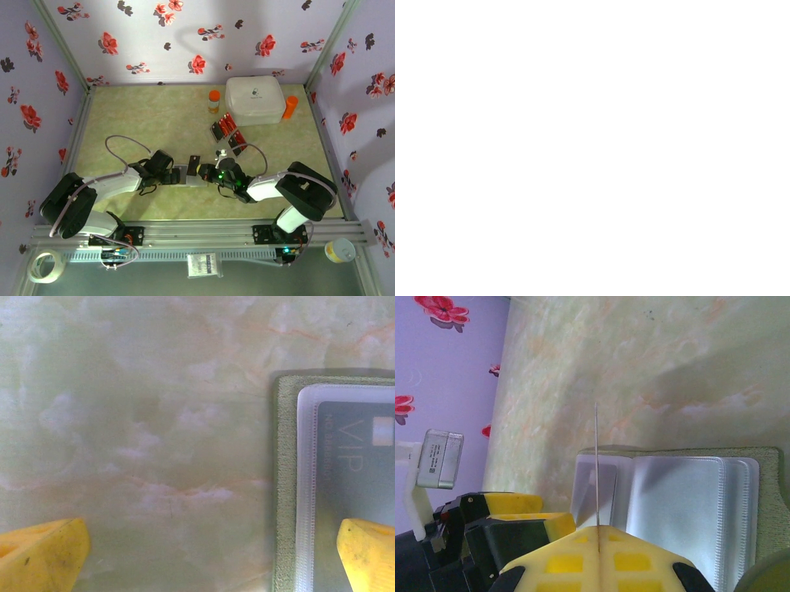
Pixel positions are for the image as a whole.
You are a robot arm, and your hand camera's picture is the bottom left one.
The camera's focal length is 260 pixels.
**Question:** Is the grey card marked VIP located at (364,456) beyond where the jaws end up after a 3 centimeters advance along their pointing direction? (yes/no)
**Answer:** No

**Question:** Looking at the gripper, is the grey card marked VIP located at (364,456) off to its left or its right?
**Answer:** For the grey card marked VIP located at (364,456), it's right.

